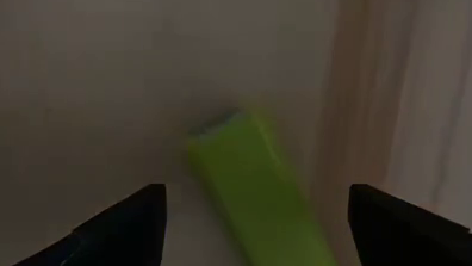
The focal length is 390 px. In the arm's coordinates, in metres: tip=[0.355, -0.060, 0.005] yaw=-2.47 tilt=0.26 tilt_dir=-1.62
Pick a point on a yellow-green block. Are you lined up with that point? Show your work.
Yellow-green block: pixel (271, 221)
Going straight down, the gripper lands at: (260, 199)
Gap right in the image ≈ 0.003 m
Gap up in the image ≈ -0.006 m
Image right, in the arm's axes = (cos(yaw), sin(yaw)) = (cos(-2.47), sin(-2.47)) = (-0.783, -0.622)
Image up, in the arm's axes = (-sin(yaw), cos(yaw)) = (0.622, -0.783)
Move = gap right × image right + gap up × image up = 0.003 × (-0.783, -0.622) + (-0.006) × (0.622, -0.783) = (-0.006, 0.003) m
Goal = tip + move = (0.355, -0.060) + (-0.006, 0.003) = (0.349, -0.057) m
Length of the move = √((-0.006)² + 0.003²) = 0.007 m
Lined up (within 0.02 m)? 0.007 < 0.02, so yes
